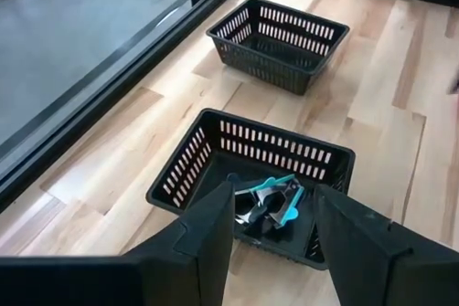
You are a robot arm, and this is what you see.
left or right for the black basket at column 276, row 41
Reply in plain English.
Relative to the end effector, the black basket at column 276, row 41 falls on the right.
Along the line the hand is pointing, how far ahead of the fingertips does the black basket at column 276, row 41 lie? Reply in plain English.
The fingertips would draw level with the black basket at column 276, row 41 after a forward move of 37.9 centimetres.
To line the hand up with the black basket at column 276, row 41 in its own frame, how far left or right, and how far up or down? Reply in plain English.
The alignment correction needed for the black basket at column 276, row 41 in gripper coordinates is 3.2 centimetres to the right and 4.9 centimetres up.
